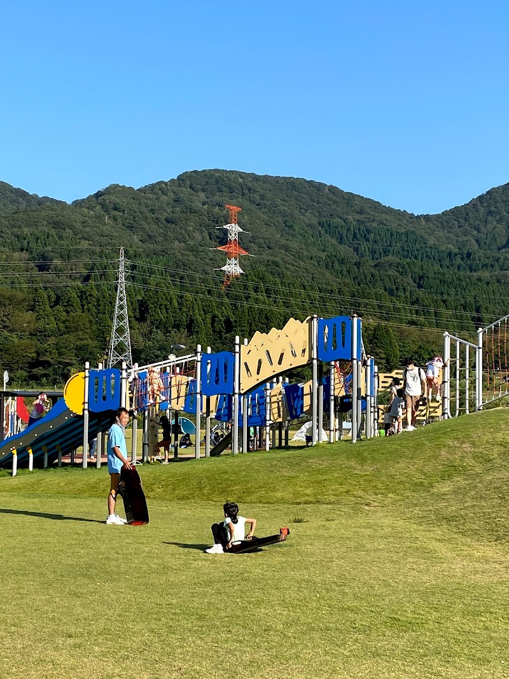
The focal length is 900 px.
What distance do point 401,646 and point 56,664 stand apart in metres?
2.55

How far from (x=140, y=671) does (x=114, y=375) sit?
70.6ft

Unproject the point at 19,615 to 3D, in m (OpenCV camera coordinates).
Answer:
(-2.00, 2.35, 7.62)

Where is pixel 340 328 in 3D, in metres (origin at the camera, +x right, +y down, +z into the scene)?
(2.34, -0.30, 24.52)

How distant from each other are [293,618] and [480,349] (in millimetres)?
15431

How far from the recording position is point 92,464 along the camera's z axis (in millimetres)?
28781

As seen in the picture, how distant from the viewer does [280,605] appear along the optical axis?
8133 millimetres

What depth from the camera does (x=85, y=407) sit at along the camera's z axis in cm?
2747

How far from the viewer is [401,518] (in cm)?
1431

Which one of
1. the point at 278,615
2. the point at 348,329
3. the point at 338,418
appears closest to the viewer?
the point at 278,615

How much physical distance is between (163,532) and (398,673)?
739cm

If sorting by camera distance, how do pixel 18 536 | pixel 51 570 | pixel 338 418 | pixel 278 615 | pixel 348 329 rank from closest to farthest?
pixel 278 615 < pixel 51 570 < pixel 18 536 < pixel 348 329 < pixel 338 418

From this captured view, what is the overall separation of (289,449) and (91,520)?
42.4 ft

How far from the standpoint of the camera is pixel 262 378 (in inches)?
1053

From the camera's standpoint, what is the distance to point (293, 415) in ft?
96.0

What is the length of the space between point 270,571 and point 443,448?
28.4ft

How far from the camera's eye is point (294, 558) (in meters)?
10.8

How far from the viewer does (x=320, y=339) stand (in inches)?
987

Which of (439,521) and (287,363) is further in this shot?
(287,363)

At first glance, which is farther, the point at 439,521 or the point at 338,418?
the point at 338,418

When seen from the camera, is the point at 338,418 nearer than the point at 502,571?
No

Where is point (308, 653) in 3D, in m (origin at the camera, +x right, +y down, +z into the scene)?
(0.39, 2.30, 6.59)

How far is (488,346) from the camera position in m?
26.8
